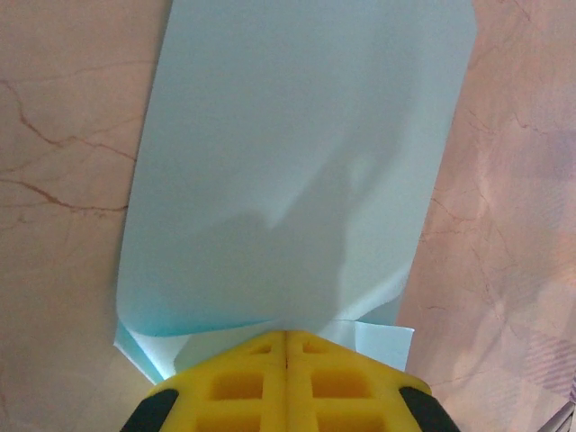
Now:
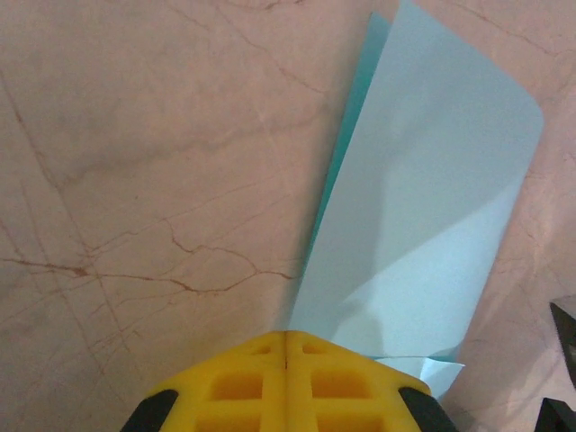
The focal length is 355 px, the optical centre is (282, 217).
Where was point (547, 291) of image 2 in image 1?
[499, 258]
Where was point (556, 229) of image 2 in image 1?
[504, 193]
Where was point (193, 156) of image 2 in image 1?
out of view
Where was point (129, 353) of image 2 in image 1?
out of view
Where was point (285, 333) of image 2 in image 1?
on the gripper
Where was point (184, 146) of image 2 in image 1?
out of view
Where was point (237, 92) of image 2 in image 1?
out of view
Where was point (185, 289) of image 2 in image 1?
[49, 201]
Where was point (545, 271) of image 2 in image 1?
[495, 237]
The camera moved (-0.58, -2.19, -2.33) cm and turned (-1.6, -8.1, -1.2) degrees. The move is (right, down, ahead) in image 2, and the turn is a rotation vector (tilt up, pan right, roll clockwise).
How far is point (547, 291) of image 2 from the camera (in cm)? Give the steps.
In image 1: (499, 258)
Lens distortion: small
Corrected for the turn = (499, 258) rotated by (1.6, 8.1, 1.2) degrees = (573, 257)
Parallax in y = 257 - 291 = -34 px
Pixels from centre = 257 - 217 = 40 px
Depth = (focal length * move down - pixels from centre * move ahead) / parallax = (355 * (-2.19) - 40 * (-2.33)) / (-34) = (-777.45 - (-93.2)) / (-34) = -684.25 / (-34) = 20.1 cm
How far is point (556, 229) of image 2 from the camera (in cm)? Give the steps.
In image 1: (504, 193)
Lens distortion: small
Corrected for the turn = (504, 193) rotated by (1.6, 8.1, 1.2) degrees = (582, 186)
Parallax in y = 186 - 229 = -43 px
Pixels from centre = 186 - 217 = -31 px
Depth = (focal length * move down - pixels from centre * move ahead) / parallax = (355 * (-2.19) - (-31) * (-2.33)) / (-43) = (-777.45 - 72.23) / (-43) = -849.68 / (-43) = 19.8 cm
